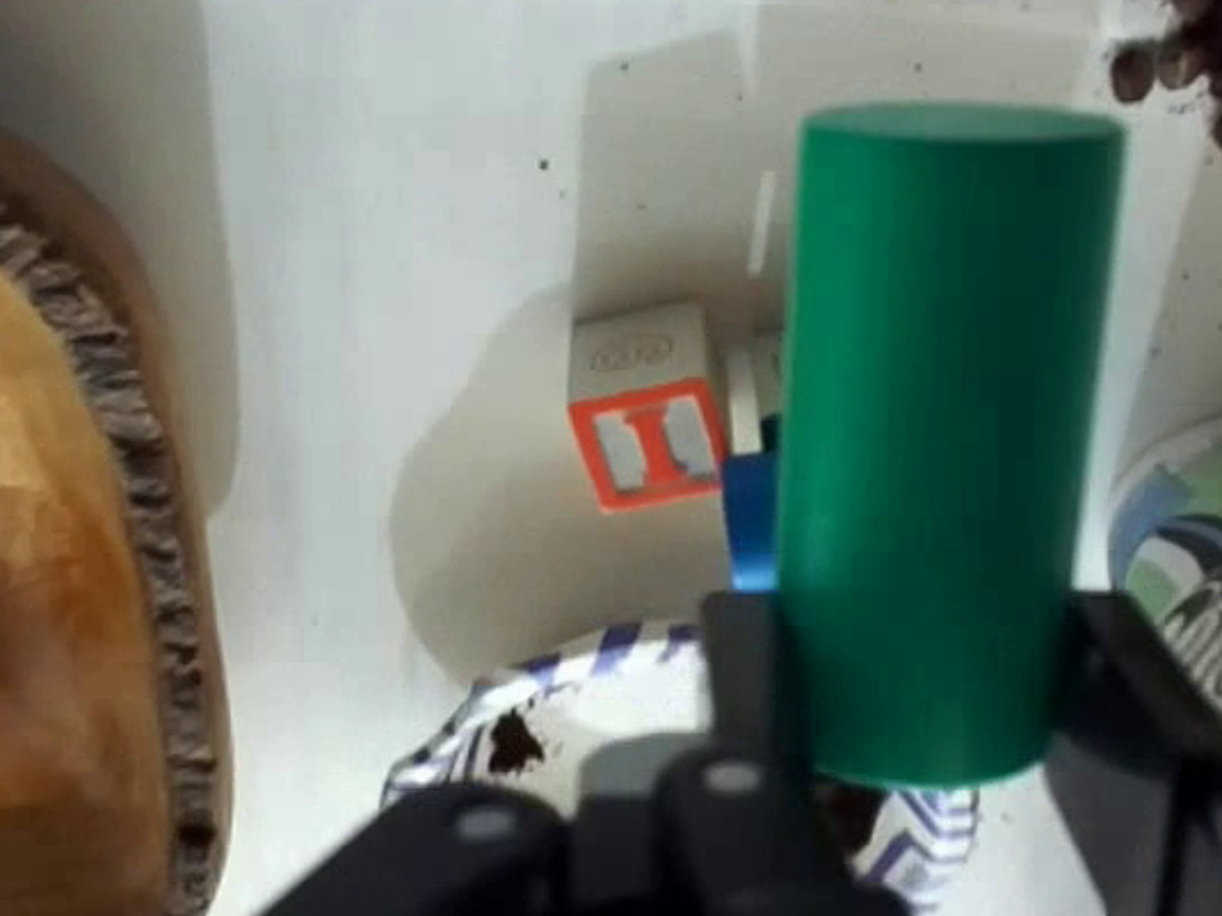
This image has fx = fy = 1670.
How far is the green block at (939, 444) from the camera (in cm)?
15.0
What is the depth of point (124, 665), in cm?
39.1
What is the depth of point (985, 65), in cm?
32.3
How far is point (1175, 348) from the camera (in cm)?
36.6
